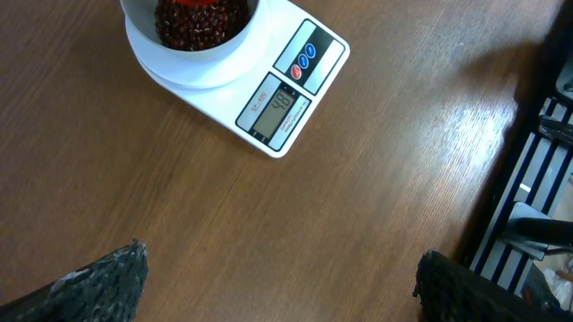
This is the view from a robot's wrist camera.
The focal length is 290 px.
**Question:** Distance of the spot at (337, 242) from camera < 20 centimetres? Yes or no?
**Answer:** no

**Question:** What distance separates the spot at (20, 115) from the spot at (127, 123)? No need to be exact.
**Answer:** That's roughly 11 centimetres.

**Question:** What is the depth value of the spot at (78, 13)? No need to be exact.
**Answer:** Roughly 33 centimetres.

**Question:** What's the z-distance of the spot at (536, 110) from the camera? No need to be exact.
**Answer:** The camera is 33 centimetres from the spot at (536, 110).

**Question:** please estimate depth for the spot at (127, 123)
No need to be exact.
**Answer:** Somewhere near 32 centimetres.

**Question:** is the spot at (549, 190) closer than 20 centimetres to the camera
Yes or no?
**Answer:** no

